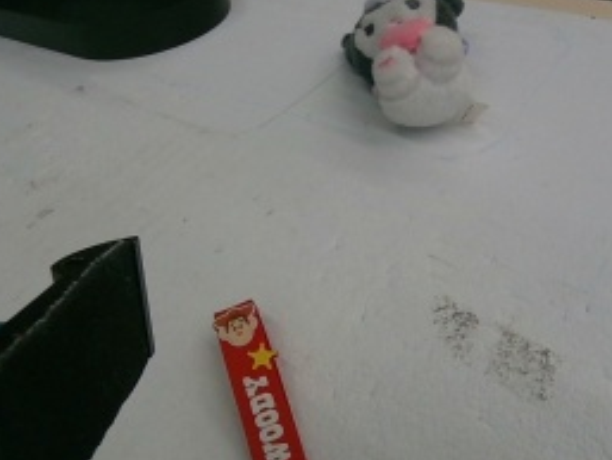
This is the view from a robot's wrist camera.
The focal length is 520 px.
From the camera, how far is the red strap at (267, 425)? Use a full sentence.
The distance between the lens and the red strap at (267, 425) is 174 millimetres.
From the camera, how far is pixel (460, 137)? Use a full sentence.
The distance between the lens and pixel (460, 137) is 285 millimetres.
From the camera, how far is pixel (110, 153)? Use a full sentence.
The distance between the lens and pixel (110, 153) is 321 millimetres.
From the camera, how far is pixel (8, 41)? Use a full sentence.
The distance between the lens and pixel (8, 41) is 487 millimetres.
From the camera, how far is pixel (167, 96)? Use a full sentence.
The distance between the lens and pixel (167, 96) is 364 millimetres.
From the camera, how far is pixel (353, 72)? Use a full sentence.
The distance between the lens and pixel (353, 72) is 353 millimetres.
